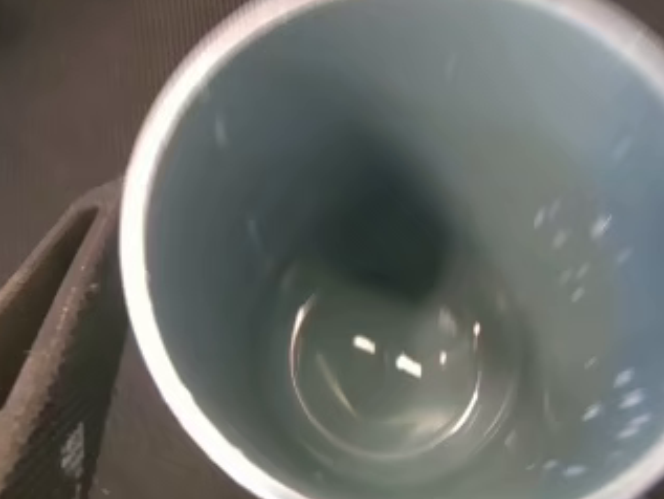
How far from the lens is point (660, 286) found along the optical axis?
9.6cm

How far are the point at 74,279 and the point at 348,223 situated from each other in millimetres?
71

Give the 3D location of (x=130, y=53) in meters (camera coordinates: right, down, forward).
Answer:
(-0.060, -0.058, 0.201)

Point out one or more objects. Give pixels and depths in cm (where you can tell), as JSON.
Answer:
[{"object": "little water", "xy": [384, 374]}, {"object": "cup", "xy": [438, 250], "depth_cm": 16.1}]

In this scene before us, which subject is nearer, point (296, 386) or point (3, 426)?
point (3, 426)

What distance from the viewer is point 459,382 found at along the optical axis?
0.533 feet

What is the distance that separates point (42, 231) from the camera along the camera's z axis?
0.183 meters

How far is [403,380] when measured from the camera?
0.537 ft

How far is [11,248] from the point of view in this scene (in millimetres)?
182

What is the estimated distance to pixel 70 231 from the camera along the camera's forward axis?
4.43 inches

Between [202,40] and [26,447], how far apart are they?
149 mm

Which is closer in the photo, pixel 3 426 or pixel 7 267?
pixel 3 426

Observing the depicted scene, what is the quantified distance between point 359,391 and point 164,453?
50 millimetres

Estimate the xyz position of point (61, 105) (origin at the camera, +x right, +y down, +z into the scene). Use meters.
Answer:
(-0.078, -0.042, 0.196)

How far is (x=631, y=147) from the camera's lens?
9.8cm

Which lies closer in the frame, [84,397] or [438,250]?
[84,397]

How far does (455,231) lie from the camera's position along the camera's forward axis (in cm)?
15.4

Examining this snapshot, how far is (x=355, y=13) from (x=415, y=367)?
93mm
